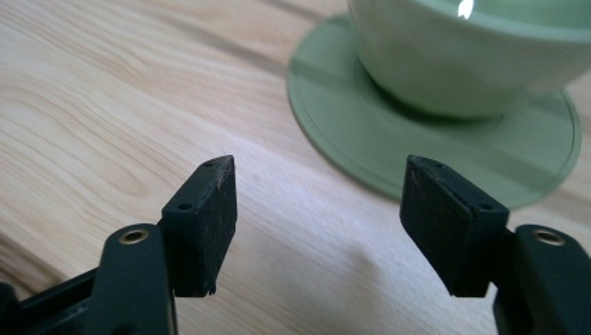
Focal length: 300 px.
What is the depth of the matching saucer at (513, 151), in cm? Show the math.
True size ≈ 14.5 cm
Opposite edges: (288, 78), (565, 175)
Size in the image = √((565 − 288)² + (175 − 78)²) = 293 px
Depth = focal length × true size ÷ size in the image = 300 × 14.5 ÷ 293 = 14.8 cm
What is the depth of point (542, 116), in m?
0.16
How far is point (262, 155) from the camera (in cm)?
14.6
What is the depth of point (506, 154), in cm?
14.6
